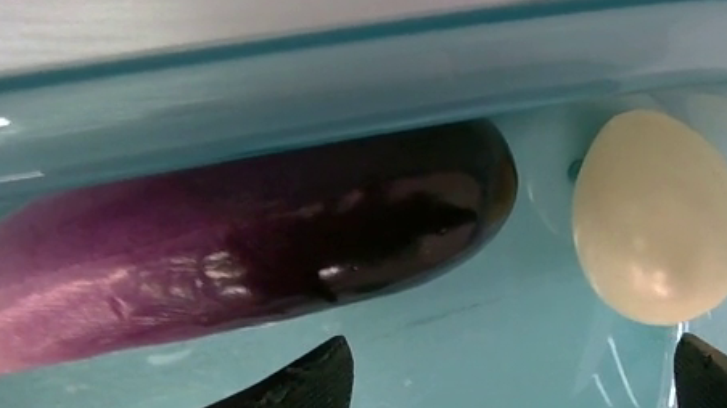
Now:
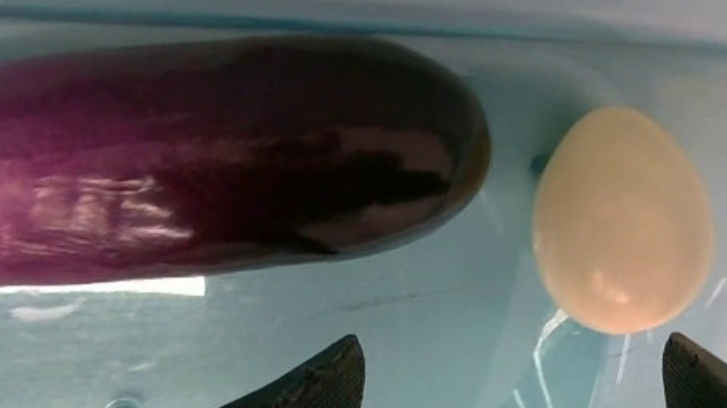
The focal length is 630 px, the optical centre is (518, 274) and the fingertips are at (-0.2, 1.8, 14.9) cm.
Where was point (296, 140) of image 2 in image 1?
[334, 201]
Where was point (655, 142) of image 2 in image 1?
[675, 139]
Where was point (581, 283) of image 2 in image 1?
[622, 282]
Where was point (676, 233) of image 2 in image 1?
[707, 225]
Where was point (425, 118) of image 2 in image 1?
[447, 159]
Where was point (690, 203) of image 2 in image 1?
[719, 193]
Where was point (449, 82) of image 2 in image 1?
[466, 121]
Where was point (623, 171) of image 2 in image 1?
[646, 171]
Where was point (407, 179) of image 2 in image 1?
[436, 216]
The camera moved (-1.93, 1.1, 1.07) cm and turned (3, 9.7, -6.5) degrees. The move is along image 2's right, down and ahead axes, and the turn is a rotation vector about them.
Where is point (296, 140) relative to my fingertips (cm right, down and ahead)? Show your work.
Match in image 1: (334, 201)
Lens distortion: small
Without the rotation = (334, 201) rotated by (-3, -9.7, 6.5) degrees = (221, 203)
Parallax in x = 221 − 296 = -75 px
Pixels from centre = 221 − 518 = -297 px
Depth = (focal length × move right − pixels from centre × move ahead) ÷ parallax = (630 × (-1.93) − (-297) × 1.07) ÷ (-75) = (-1215.9 − (-317.79)) ÷ (-75) = -898.11 ÷ (-75) = 12.0 cm
Right of the camera = (x − centre x) × depth ÷ focal length = (296 − 518) × 12.0 ÷ 630 = -4.2 cm
Down from the camera = (y − centre y) × depth ÷ focal length = (140 − 274) × 12.0 ÷ 630 = -2.6 cm
Offset = (right, down, depth) − fingertips = (-4.2, -2.6, 12.0) − (-0.2, 1.8, 14.9) = (-4.0, -4.4, -2.9) cm
Between the fingers? no
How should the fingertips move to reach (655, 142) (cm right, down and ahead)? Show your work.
Match in image 1: (675, 139)
Lens distortion: small
Without the rotation = (675, 139) rotated by (-3, -9.7, 6.5) degrees = (576, 188)
Parallax in x = 576 − 655 = -79 px
Pixels from centre = 576 − 518 = 58 px
Depth = (focal length × move right − pixels from centre × move ahead) ÷ parallax = (630 × (-1.93) − 58 × 1.07) ÷ (-79) = (-1215.9 − 62.06) ÷ (-79) = -1277.96 ÷ (-79) = 16.2 cm
Right of the camera = (x − centre x) × depth ÷ focal length = (655 − 518) × 16.2 ÷ 630 = 3.5 cm
Down from the camera = (y − centre y) × depth ÷ focal length = (142 − 274) × 16.2 ÷ 630 = -3.4 cm
Offset = (right, down, depth) − fingertips = (3.5, -3.4, 16.2) − (-0.2, 1.8, 14.9) = (3.7, -5.2, 1.3) cm
Between the fingers? no
